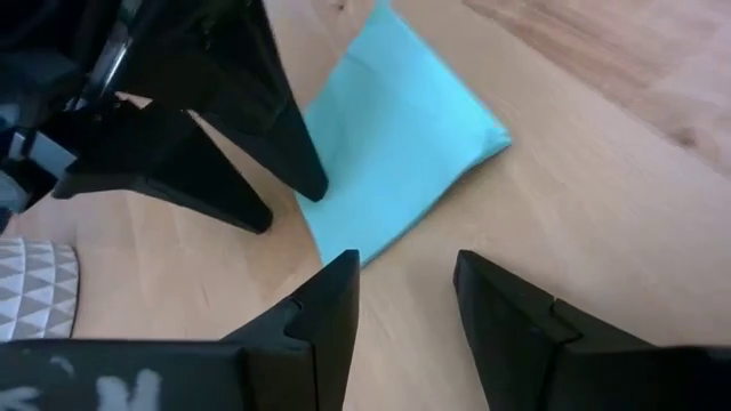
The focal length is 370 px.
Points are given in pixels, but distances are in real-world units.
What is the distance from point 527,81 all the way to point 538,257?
4.8cm

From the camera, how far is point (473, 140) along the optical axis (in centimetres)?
10.8

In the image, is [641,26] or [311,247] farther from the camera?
[311,247]

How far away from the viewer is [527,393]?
0.068 metres

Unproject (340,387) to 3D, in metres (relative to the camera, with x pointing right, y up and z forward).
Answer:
(-0.006, -0.038, 0.079)

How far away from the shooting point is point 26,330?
0.254 metres

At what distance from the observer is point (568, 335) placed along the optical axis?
0.061 meters

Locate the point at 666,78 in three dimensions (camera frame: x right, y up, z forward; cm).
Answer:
(6.7, 2.9, 8.2)

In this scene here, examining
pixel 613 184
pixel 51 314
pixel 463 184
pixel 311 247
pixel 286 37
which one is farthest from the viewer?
pixel 51 314

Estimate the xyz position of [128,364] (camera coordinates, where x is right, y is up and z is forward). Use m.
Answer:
(-0.023, -0.015, 0.035)

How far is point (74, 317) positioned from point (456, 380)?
298mm

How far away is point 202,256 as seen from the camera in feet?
0.601

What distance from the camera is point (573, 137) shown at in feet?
0.298

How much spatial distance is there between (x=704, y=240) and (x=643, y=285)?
1.4cm

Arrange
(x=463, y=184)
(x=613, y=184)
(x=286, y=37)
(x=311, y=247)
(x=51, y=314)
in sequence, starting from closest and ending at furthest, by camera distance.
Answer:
(x=613, y=184)
(x=463, y=184)
(x=311, y=247)
(x=286, y=37)
(x=51, y=314)

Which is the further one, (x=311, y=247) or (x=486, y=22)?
(x=311, y=247)

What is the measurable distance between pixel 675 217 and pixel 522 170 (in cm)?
3.3

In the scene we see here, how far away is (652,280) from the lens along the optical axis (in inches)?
3.02

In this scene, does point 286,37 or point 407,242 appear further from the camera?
point 286,37

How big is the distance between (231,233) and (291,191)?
0.041 m

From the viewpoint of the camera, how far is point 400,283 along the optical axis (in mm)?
112

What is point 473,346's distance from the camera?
0.095 m
